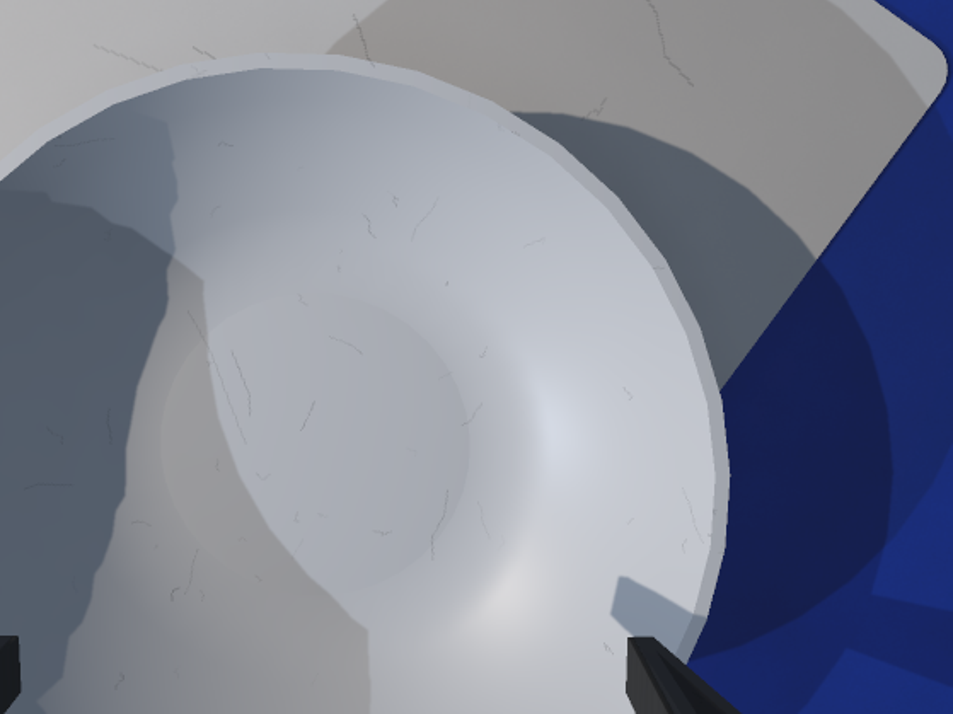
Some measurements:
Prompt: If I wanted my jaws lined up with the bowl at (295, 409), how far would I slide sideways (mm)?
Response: 16 millimeters to the left

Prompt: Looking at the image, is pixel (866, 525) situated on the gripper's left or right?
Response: right

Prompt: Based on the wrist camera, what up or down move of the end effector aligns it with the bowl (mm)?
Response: 10 millimeters up

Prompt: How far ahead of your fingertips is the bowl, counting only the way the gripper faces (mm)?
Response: 104 millimeters

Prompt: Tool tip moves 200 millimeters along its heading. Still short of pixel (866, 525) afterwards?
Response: no

